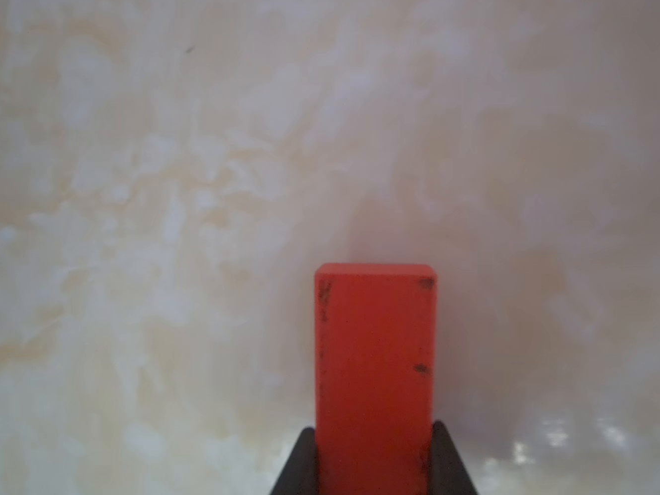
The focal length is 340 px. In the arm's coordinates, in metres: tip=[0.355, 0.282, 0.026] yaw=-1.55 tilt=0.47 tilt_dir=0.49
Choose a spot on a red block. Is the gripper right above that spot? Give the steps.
Red block: at (373, 369)
Where the gripper would land: (363, 445)
Offset right in the picture ≈ 0.006 m
Offset up in the picture ≈ 0.027 m
Picture right, in the arm's axes = (cos(yaw), sin(yaw)) = (cos(-1.55), sin(-1.55)) = (0.021, -1.000)
Picture up, in the arm's axes = (-sin(yaw), cos(yaw)) = (1.000, 0.021)
Move = offset right × picture right + offset up × picture up = 0.006 × (0.021, -1.000) + 0.027 × (1.000, 0.021) = (0.027, -0.005) m
Goal = tip + move = (0.355, 0.282) + (0.027, -0.005) = (0.382, 0.277) m
Length of the move = √(0.027² + (-0.005)²) = 0.027 m
Lined up (within 0.02 m)? 0.027 ≥ 0.02, so no
